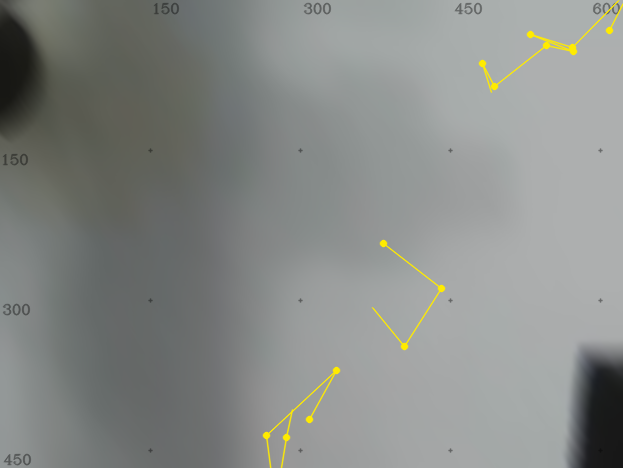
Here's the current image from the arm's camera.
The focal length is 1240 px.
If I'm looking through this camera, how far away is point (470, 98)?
approx. 295 millimetres

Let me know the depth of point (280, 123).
approx. 308 millimetres

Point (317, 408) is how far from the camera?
approx. 312 millimetres

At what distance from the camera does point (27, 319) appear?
approx. 336 millimetres

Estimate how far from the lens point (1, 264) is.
approx. 337 millimetres

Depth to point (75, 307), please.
approx. 331 millimetres

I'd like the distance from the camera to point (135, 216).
approx. 323 millimetres

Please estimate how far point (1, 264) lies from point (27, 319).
approx. 17 millimetres

